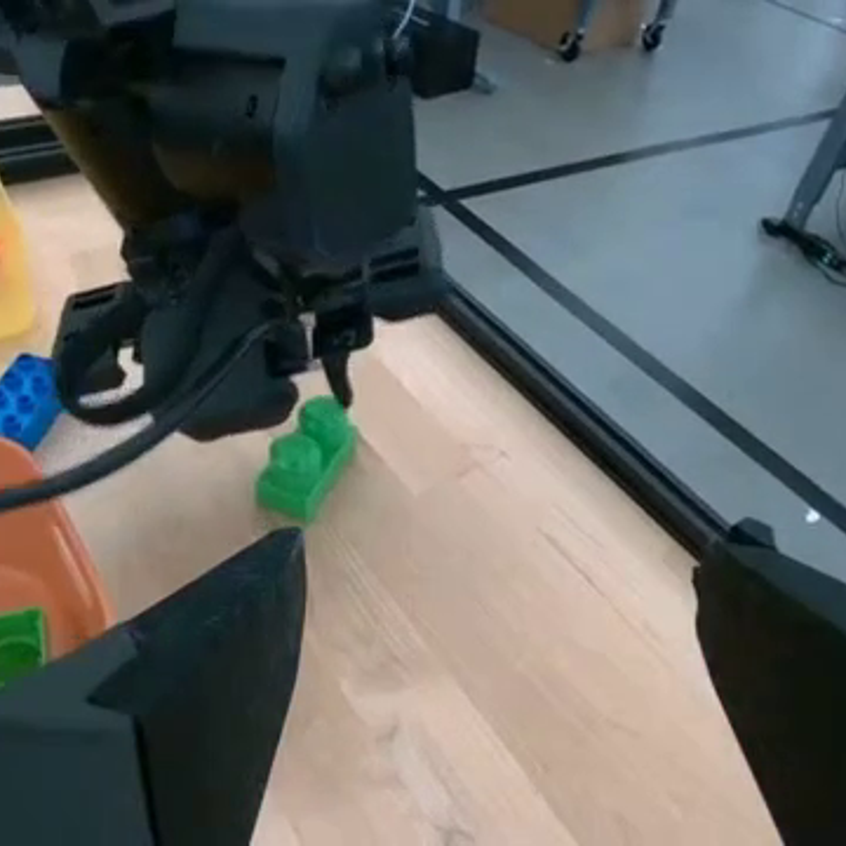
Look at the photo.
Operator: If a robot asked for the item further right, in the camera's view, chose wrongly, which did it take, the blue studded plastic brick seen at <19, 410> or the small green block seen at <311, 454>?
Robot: the blue studded plastic brick
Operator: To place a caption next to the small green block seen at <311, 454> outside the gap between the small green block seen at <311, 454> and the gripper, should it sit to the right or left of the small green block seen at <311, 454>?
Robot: left
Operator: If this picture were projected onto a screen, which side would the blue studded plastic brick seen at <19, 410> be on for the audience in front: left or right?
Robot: left
